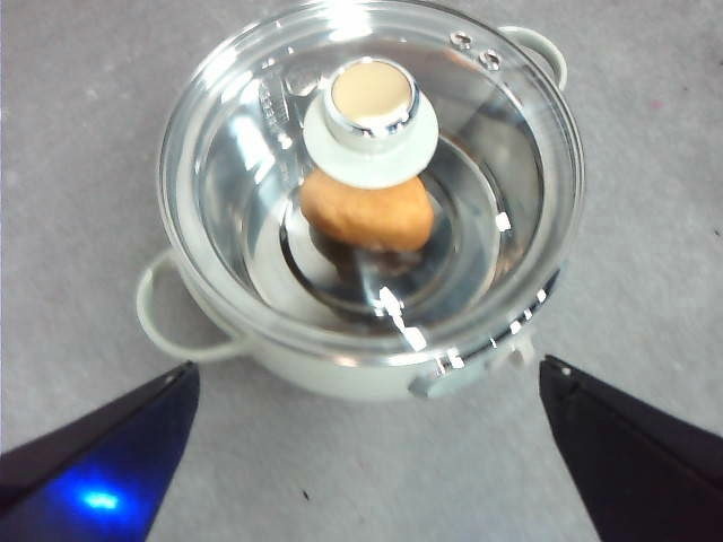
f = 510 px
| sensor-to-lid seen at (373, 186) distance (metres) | 0.267 |
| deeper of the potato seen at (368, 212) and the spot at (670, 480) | potato seen at (368, 212) |
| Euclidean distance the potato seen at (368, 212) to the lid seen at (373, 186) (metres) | 0.045 |
